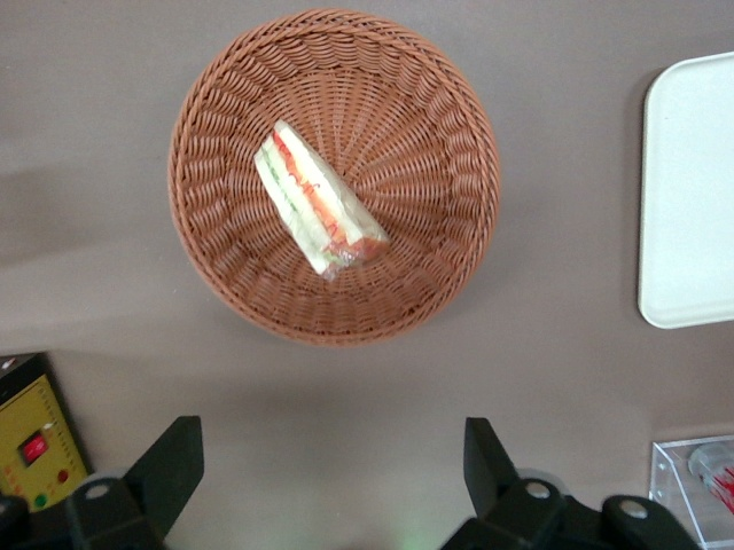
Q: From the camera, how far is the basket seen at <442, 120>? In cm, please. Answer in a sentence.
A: From where the picture was taken, the basket seen at <442, 120> is about 39.7 centimeters away.
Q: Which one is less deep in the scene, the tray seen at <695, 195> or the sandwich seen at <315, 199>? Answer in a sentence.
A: Depth-wise, of the tray seen at <695, 195> and the sandwich seen at <315, 199>, the nearer is the sandwich.
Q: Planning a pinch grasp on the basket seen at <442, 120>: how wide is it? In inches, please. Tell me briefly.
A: Measured across, the basket seen at <442, 120> comes to 11.3 inches.
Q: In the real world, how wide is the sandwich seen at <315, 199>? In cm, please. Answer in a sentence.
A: To fit around the sandwich seen at <315, 199>, the fingers should spread 5.7 centimeters.
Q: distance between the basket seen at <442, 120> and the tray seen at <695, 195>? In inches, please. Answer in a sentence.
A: In the real scene, the basket seen at <442, 120> and the tray seen at <695, 195> are separated by 10.6 inches, point to point.
